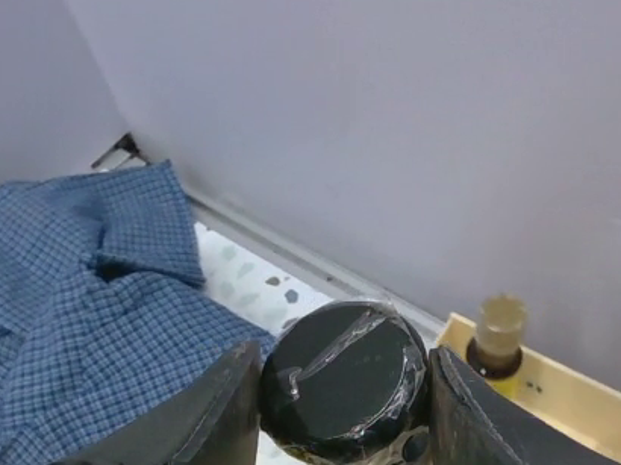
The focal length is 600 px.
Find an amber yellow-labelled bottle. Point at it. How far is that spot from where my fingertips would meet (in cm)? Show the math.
Where the fingertips would meet: at (345, 361), depth ≈ 14.9 cm
Amber yellow-labelled bottle: at (496, 355), depth ≈ 35.8 cm
Forward = object depth - fingertip depth = 35.8 - 14.9 = 20.9 cm
Right of the fingertips ≈ 8.8 cm
Down from the fingertips ≈ 2.1 cm
Distance = √(forward² + right² + down²) = √(20.9² + 8.8² + 2.1²) = 22.8 cm
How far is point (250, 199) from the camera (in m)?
0.651
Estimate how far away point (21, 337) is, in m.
0.476
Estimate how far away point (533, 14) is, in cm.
30.4
